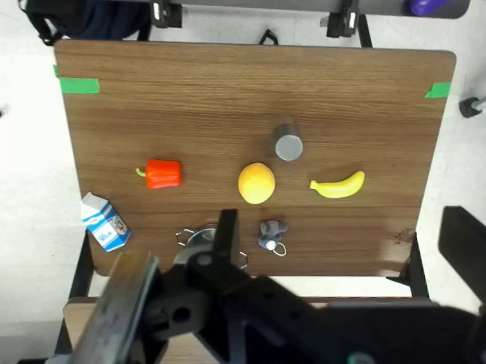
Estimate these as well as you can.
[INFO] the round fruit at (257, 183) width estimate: 7 centimeters
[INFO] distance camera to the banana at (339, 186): 67 centimeters
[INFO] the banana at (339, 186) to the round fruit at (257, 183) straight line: 15 centimeters
